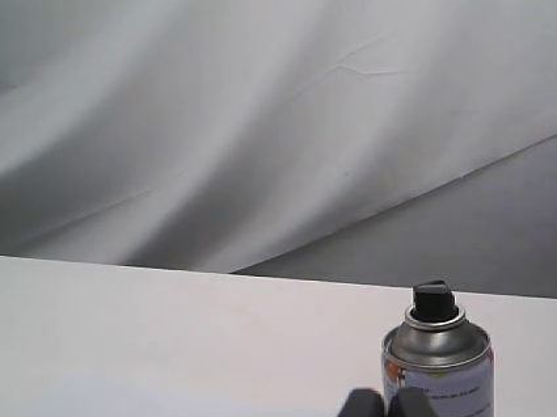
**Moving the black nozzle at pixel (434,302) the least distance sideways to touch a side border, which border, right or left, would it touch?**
Right.

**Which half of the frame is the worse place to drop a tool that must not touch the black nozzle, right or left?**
Right.

